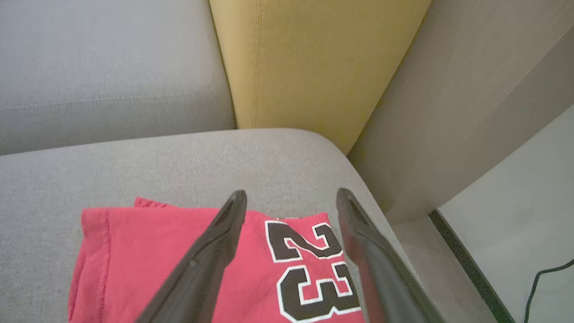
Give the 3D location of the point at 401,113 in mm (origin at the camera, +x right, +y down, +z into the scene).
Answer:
(245, -102, 485)

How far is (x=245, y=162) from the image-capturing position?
0.328 m

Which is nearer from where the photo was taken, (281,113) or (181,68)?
(281,113)

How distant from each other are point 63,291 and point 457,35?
1.933 ft

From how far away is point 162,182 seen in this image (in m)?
0.273

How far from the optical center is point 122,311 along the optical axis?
151 mm

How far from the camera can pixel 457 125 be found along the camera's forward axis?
0.380m

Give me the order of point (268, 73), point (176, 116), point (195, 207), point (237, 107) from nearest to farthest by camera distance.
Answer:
point (195, 207), point (268, 73), point (176, 116), point (237, 107)

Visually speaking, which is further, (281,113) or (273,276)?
(281,113)

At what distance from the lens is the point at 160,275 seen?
0.168 meters

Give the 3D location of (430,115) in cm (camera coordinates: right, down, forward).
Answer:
(27.0, -8.6, 42.5)

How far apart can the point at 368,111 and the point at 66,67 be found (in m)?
0.594

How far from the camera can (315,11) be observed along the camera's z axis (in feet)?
1.014

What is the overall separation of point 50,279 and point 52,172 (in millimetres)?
151

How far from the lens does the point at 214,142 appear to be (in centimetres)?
35.2

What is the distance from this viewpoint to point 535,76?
285mm

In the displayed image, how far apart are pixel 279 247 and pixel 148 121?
36.8 centimetres

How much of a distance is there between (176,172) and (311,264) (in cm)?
20.4

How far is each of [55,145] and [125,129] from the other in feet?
0.392

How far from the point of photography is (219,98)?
48.5 centimetres

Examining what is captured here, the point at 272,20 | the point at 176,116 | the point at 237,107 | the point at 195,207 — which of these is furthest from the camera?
the point at 237,107

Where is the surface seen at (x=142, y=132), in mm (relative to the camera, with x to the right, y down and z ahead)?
(-270, -54, 422)

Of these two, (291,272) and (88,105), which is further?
(88,105)
